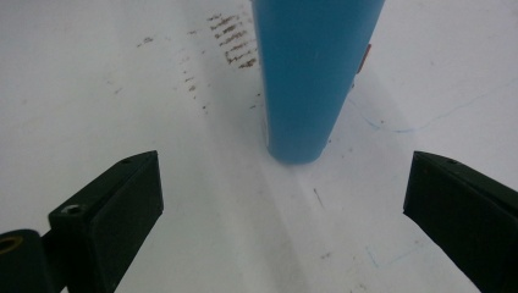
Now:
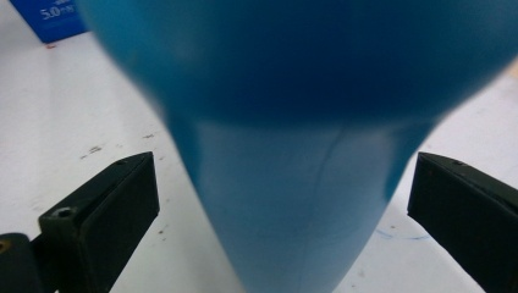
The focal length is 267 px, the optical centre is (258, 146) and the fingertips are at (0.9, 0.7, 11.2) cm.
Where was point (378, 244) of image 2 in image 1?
[367, 132]
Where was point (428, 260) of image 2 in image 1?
[402, 147]
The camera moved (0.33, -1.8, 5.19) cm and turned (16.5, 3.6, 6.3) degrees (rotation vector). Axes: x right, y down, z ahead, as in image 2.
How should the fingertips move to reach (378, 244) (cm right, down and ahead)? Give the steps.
In image 1: (367, 132)
Lens distortion: small
Corrected for the turn = (367, 132) rotated by (-16.5, -3.6, -6.3) degrees = (352, 198)
Disparity in y = 198 − 244 = -46 px
Pixels from centre = 198 − 146 = 52 px
Depth = (focal length × move down − pixels from centre × move ahead) ÷ disparity = (267 × (-1.8) − 52 × 5.19) ÷ (-46) = (-480.6 − 269.88) ÷ (-46) = -750.48 ÷ (-46) = 16.3 cm
Right of the camera = (x − centre x) × depth ÷ focal length = (378 − 258) × 16.3 ÷ 267 = 7.3 cm
Down from the camera = (y − centre y) × depth ÷ focal length = (244 − 146) × 16.3 ÷ 267 = 6.0 cm
Offset = (right, down, depth) − fingertips = (7.3, 6.0, 16.3) − (0.9, 0.7, 11.2) = (6.4, 5.3, 5.1) cm
Between the fingers? no
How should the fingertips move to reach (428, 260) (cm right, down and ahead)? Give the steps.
In image 1: (402, 147)
Lens distortion: small
Corrected for the turn = (402, 147) rotated by (-16.5, -3.6, -6.3) degrees = (389, 209)
Disparity in y = 209 − 260 = -51 px
Pixels from centre = 209 − 146 = 63 px
Depth = (focal length × move down − pixels from centre × move ahead) ÷ disparity = (267 × (-1.8) − 63 × 5.19) ÷ (-51) = (-480.6 − 326.97) ÷ (-51) = -807.57 ÷ (-51) = 15.8 cm
Right of the camera ≈ 10.2 cm
Down from the camera ≈ 6.9 cm
Offset = (right, down, depth) − fingertips = (10.2, 6.9, 15.8) − (0.9, 0.7, 11.2) = (9.3, 6.2, 4.6) cm
Between the fingers? no
